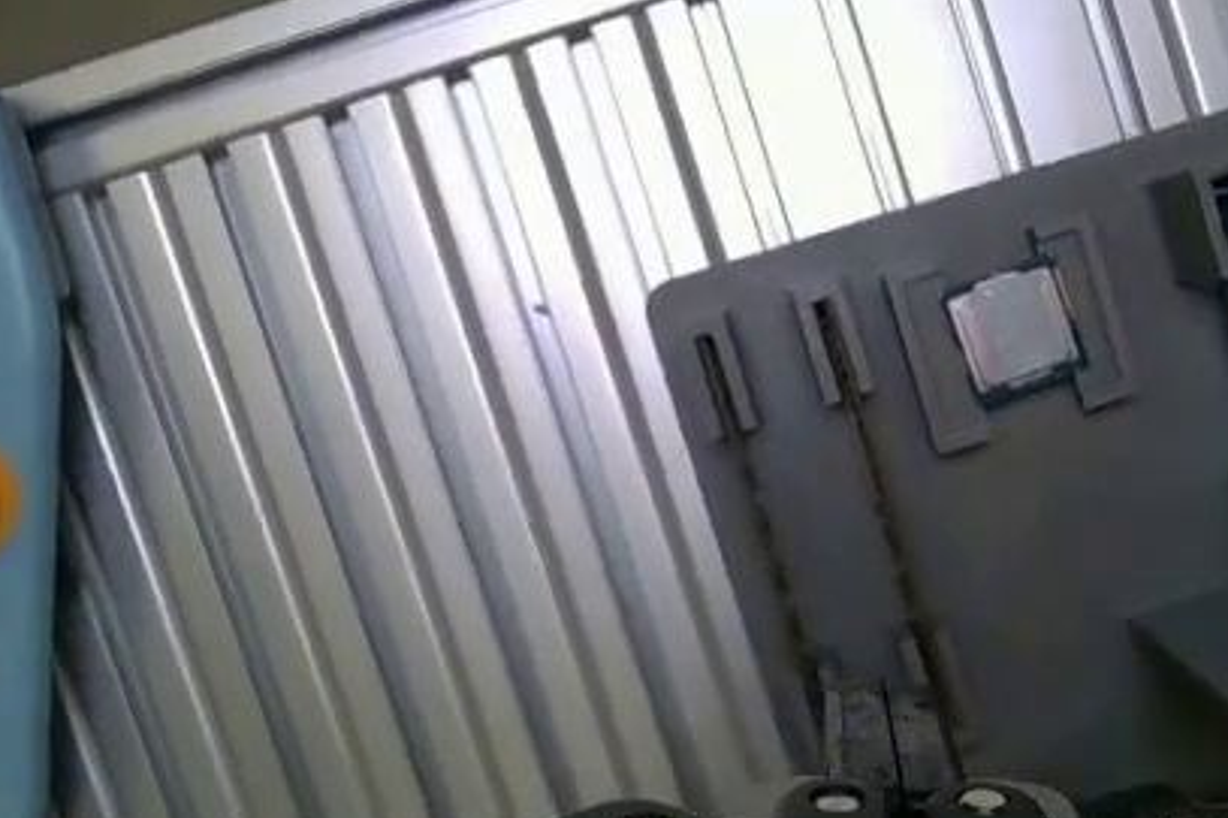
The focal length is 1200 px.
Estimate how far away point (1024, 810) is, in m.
0.115
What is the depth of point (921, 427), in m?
0.369
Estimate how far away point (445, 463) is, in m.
0.378
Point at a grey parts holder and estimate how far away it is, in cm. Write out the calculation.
Pixel: (970, 430)
Edge pixels: (962, 195), (1124, 785)
Span in the image = √((1124 − 962)² + (785 − 195)²) = 612 px
True span ≈ 19.3 cm
Distance = focal length × true span ÷ span in the image = 1200 × 19.3 ÷ 612 = 37.8 cm
